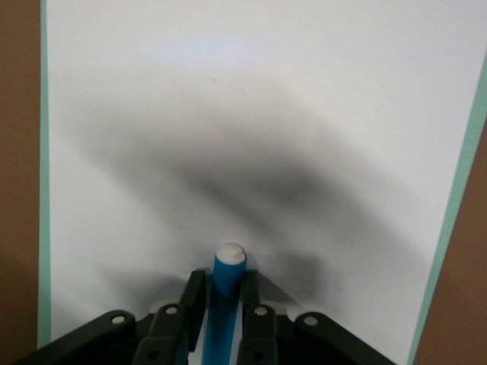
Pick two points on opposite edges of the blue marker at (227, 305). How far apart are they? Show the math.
True size: about 1.5 cm
Edges: (210, 303), (237, 307)
Apparent size = sqrt((237 - 210)^2 + (307 - 303)^2) = 27 px
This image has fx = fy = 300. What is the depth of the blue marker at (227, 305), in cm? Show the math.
Distance from the camera = focal length * true size / apparent size = 300 * 1.5 / 27 = 16.7 cm
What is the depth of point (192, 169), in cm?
15.4
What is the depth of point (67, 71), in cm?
15.0
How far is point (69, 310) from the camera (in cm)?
17.5
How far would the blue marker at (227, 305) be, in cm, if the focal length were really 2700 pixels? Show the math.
Distance from the camera = focal length * true size / apparent size = 2700 * 1.5 / 27 = 150.0 cm
